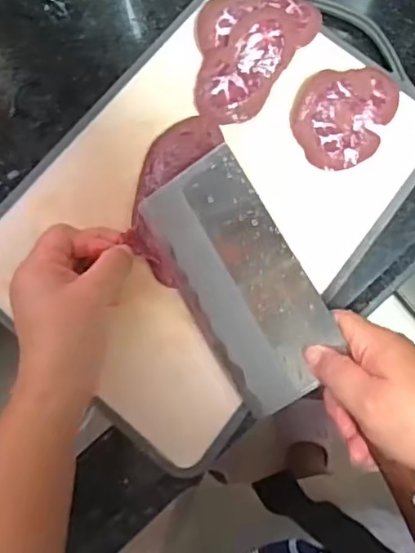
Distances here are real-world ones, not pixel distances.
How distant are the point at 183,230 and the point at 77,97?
15.8 cm

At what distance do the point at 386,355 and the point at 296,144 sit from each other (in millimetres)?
177

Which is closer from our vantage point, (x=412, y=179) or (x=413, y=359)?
(x=413, y=359)

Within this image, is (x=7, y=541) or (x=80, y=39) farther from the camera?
(x=80, y=39)

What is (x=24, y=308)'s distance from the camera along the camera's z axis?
392 millimetres

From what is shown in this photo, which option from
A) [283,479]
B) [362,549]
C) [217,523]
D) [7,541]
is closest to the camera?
[7,541]

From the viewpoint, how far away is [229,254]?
0.43 m

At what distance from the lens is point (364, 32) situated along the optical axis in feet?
1.55

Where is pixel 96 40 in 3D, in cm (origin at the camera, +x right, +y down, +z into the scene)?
(-9.6, -20.3, 49.7)

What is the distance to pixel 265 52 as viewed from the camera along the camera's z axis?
0.45 m

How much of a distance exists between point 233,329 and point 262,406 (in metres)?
0.05

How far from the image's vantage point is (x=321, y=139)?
450 mm

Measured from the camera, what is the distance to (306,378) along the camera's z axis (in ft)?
1.36

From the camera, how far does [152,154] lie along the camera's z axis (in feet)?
1.52

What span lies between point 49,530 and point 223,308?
0.16 metres

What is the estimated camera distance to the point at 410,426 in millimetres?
355

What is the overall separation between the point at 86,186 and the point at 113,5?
0.17 metres

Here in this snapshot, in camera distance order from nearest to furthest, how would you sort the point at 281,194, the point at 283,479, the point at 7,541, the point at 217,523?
the point at 7,541 < the point at 281,194 < the point at 283,479 < the point at 217,523

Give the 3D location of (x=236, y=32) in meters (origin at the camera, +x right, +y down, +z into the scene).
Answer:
(0.023, -0.195, 0.454)

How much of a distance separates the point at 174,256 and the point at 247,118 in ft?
0.40

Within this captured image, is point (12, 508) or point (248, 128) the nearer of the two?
point (12, 508)

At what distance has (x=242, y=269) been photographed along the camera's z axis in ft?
1.40

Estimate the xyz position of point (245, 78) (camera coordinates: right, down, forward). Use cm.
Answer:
(3.0, -15.6, 45.5)
